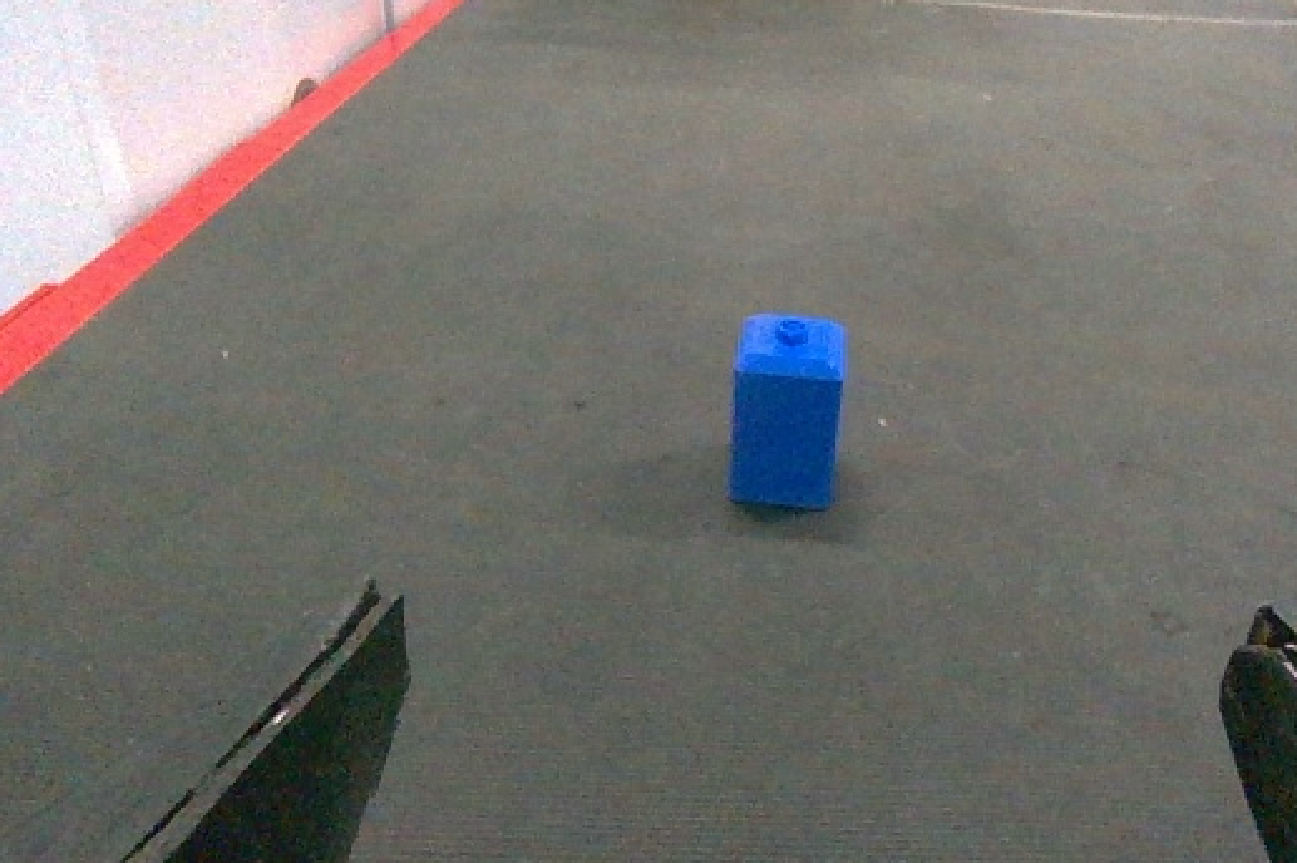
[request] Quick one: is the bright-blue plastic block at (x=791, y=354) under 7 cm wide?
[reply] yes
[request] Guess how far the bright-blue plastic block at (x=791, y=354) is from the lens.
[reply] The bright-blue plastic block at (x=791, y=354) sits 42.0 cm from the camera.
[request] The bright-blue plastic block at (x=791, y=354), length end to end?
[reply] Based on the photo, the length of the bright-blue plastic block at (x=791, y=354) is estimated at 8.4 cm.
